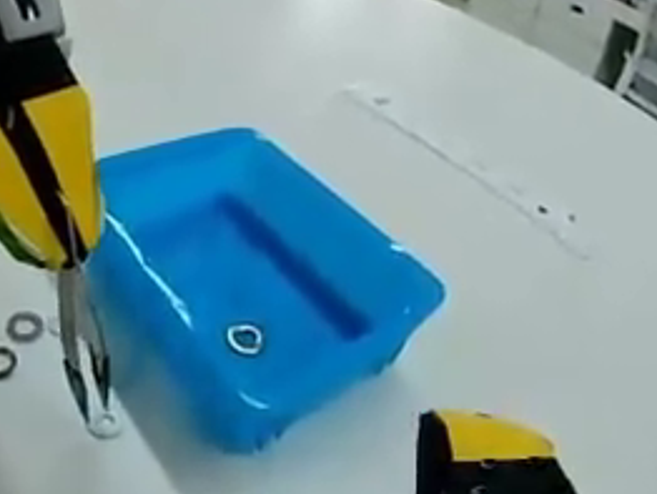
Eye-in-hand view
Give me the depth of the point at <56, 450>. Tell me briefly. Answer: It's about 19.0 cm away.
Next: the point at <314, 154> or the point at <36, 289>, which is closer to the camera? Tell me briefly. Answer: Closer: the point at <36, 289>
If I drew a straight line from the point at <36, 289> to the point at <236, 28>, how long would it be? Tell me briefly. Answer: Roughly 48.3 cm.
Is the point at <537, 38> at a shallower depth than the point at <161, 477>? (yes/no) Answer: No
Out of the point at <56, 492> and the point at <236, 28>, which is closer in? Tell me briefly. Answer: That would be the point at <56, 492>.
